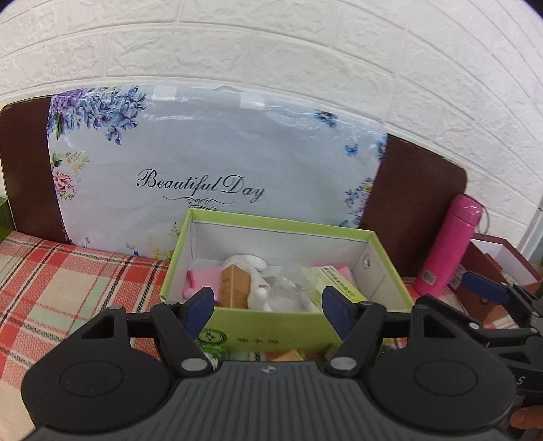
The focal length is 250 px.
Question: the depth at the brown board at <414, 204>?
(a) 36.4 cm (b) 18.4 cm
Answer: (a) 36.4 cm

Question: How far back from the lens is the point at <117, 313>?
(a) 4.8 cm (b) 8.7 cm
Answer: (b) 8.7 cm

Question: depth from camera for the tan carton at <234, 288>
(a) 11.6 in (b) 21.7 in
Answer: (a) 11.6 in

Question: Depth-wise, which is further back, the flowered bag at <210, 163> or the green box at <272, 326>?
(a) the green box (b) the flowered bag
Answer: (b) the flowered bag

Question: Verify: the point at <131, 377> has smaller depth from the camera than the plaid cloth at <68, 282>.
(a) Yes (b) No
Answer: (a) Yes

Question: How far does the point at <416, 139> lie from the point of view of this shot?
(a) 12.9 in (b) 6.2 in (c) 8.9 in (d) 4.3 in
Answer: (a) 12.9 in

